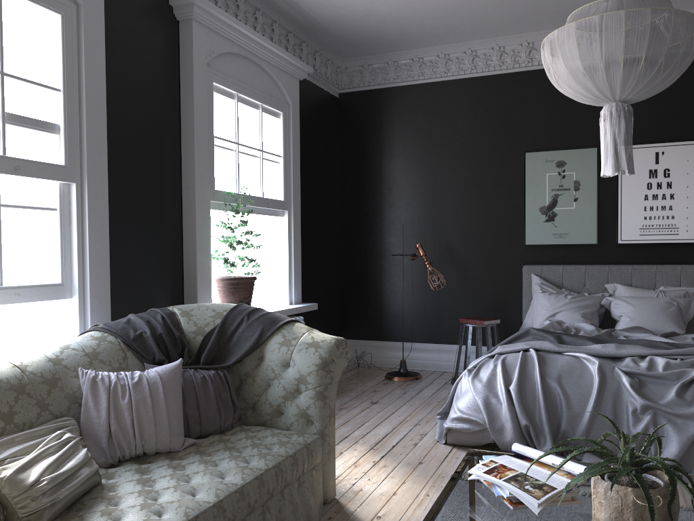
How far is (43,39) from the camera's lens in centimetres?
354

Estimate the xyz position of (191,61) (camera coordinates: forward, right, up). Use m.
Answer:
(4.78, -1.24, 1.68)

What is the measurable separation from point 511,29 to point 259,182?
3.33m

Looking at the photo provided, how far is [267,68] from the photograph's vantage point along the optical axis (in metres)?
5.84

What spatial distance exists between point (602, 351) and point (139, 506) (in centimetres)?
343

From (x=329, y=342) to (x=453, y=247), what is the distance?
4.03m

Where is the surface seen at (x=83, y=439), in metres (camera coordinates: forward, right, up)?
(2.87, -1.26, -0.80)

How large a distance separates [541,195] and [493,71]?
1.56m

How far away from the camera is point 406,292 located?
24.7 ft

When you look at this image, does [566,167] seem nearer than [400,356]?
Yes

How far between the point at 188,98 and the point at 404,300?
381cm

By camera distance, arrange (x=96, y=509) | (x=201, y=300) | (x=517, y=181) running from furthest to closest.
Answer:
(x=517, y=181), (x=201, y=300), (x=96, y=509)

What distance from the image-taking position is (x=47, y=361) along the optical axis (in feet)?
9.80

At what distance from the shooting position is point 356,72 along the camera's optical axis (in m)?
7.64

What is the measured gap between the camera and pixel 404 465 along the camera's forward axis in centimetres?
411

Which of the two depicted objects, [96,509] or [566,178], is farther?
[566,178]

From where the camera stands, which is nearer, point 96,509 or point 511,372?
point 96,509

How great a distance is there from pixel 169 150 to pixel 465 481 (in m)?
3.50

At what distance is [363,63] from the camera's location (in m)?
7.55

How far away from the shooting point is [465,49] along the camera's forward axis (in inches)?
278

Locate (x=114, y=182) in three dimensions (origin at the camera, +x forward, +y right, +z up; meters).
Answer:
(4.18, -1.62, 0.62)

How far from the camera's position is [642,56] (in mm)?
2905

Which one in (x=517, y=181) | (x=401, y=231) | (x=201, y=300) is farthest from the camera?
(x=401, y=231)
